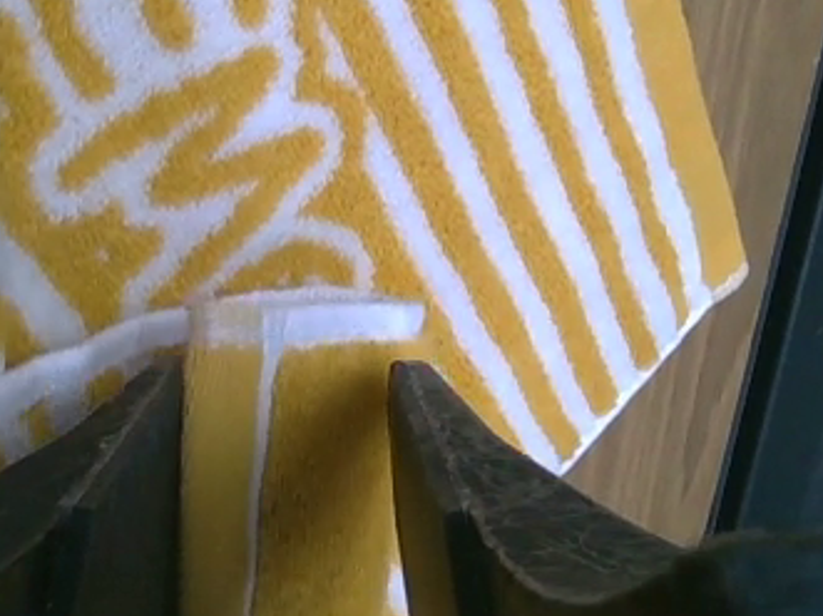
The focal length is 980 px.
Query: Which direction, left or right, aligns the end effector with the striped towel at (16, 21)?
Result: left
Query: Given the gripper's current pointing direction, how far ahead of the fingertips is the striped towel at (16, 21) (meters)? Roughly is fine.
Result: 0.03
